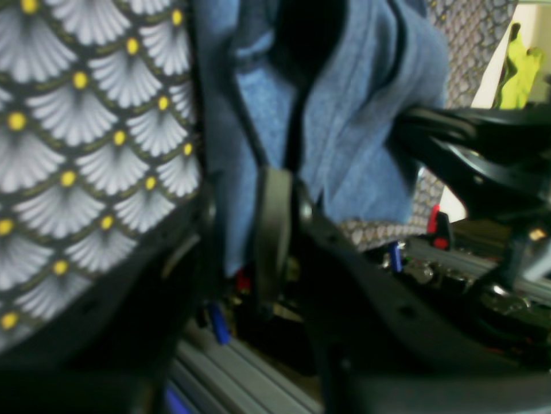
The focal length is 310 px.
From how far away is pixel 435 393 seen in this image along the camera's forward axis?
43 millimetres

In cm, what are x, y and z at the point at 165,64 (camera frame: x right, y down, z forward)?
(-5.3, -6.8, 14.4)

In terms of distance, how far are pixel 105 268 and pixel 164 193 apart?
47 millimetres

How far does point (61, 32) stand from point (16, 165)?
0.173 ft

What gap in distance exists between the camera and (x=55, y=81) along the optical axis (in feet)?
0.365

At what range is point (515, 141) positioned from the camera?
0.249 meters

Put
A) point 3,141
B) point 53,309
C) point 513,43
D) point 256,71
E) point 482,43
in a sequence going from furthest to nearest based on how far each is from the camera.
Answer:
point 513,43, point 482,43, point 256,71, point 53,309, point 3,141

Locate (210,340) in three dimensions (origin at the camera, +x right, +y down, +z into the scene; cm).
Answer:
(-7.0, 14.3, 32.6)

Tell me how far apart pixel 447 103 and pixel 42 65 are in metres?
0.505

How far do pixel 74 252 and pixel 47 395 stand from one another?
4.43 inches

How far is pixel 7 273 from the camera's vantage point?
0.367 ft

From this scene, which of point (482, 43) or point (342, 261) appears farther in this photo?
point (482, 43)

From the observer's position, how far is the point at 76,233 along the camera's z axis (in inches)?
5.10

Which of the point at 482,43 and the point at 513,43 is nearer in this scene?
the point at 482,43

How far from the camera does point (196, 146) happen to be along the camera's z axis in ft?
0.550

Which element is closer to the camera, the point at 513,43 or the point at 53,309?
the point at 53,309

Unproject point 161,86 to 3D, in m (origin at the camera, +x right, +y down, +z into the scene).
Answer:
(-0.055, -0.058, 0.145)

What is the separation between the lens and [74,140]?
0.397 ft

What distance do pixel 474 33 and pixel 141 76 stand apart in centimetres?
53.7

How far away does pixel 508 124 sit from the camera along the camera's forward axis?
0.810 ft

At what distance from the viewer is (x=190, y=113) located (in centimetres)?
16.1

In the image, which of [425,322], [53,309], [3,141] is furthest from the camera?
[53,309]

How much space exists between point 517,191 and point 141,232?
25.9 cm
